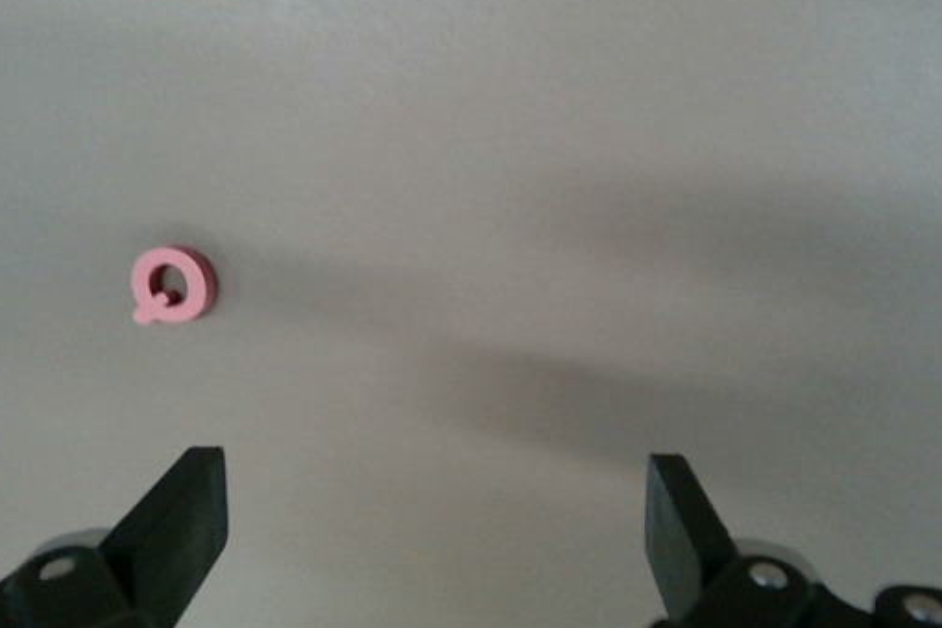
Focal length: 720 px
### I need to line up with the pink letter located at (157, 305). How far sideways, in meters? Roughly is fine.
left 0.12 m

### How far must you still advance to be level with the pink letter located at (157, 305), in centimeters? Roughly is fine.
13 cm

